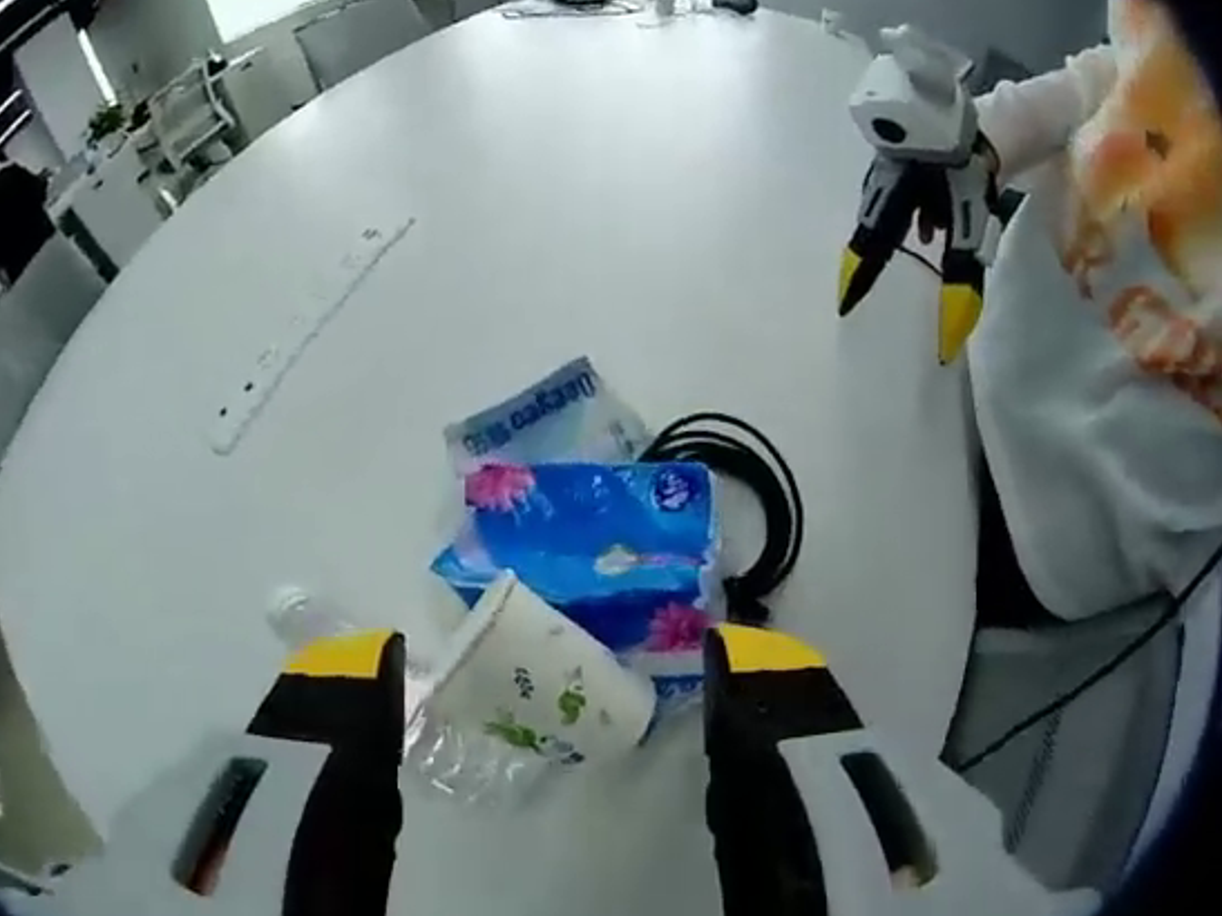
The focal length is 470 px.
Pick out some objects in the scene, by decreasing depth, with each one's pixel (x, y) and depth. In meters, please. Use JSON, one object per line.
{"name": "white power strip", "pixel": [264, 374], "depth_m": 0.356}
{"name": "blue white plastic packet", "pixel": [573, 412], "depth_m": 0.295}
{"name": "black coiled cable", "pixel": [760, 468], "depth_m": 0.266}
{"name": "blue tissue pack", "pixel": [626, 552], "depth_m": 0.210}
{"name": "white paper cup", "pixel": [519, 673], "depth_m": 0.153}

